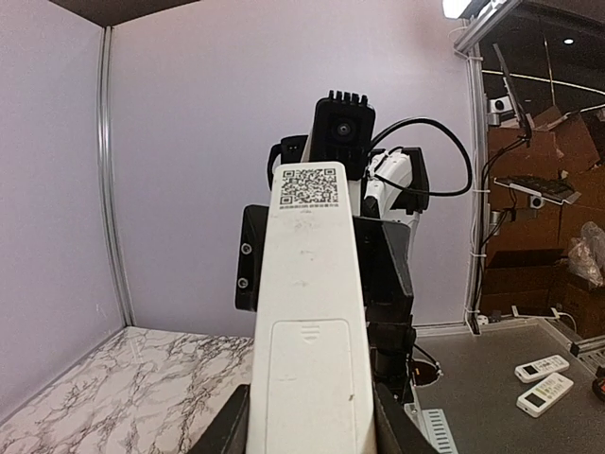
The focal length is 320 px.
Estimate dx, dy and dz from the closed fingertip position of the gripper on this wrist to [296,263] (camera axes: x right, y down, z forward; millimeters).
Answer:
(-5, -42, 21)

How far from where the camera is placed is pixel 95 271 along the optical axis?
0.778 m

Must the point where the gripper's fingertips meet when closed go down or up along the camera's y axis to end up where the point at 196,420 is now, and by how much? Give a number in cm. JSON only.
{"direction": "down", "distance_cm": 28.1}

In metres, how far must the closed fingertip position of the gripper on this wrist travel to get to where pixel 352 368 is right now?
0.020

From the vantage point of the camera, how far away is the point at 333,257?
11.5cm

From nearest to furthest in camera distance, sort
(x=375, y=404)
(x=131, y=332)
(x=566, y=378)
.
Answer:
1. (x=375, y=404)
2. (x=566, y=378)
3. (x=131, y=332)

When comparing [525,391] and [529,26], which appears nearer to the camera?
[525,391]

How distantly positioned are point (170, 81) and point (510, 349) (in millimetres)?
1110

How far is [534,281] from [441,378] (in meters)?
1.790

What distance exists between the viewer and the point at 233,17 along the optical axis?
2.302 feet

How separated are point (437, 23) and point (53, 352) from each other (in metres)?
1.263

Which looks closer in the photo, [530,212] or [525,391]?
[525,391]

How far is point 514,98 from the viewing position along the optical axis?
1.912ft

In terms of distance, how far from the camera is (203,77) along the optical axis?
2.439ft

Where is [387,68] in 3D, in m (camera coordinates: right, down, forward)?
(0.191, -0.400, 0.689)

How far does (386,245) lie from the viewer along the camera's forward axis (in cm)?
17.6

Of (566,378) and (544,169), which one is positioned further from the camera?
(544,169)

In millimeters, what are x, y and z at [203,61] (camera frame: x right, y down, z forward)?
(-279, -457, 735)

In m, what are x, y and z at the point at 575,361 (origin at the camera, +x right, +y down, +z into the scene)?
(0.600, 0.288, 0.504)

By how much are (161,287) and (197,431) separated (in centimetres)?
51.3

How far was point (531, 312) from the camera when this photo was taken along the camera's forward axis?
0.770 metres

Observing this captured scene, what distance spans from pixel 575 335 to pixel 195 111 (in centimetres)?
116.6

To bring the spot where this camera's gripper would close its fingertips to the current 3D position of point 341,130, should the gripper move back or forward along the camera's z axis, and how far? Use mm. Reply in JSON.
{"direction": "forward", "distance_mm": 89}

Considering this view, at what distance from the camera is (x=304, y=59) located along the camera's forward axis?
27.85 inches

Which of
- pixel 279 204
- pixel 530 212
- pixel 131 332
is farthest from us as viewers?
pixel 131 332

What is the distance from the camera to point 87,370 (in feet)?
1.951

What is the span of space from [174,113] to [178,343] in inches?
24.17
